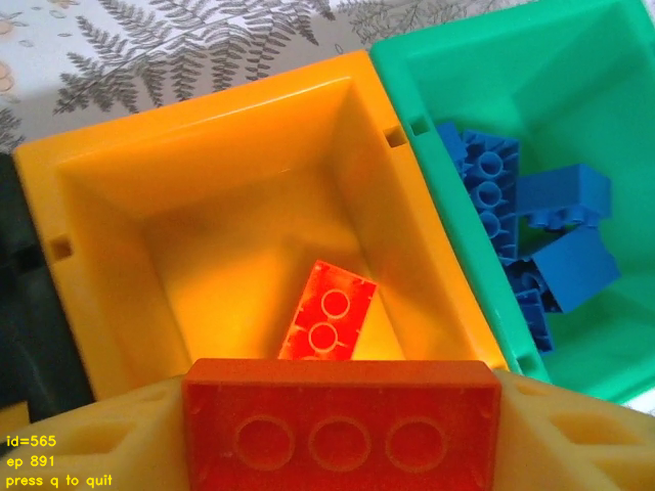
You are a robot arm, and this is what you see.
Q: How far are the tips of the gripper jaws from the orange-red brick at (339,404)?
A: The orange-red brick at (339,404) is located 2.0 centimetres from the end effector's fingertips.
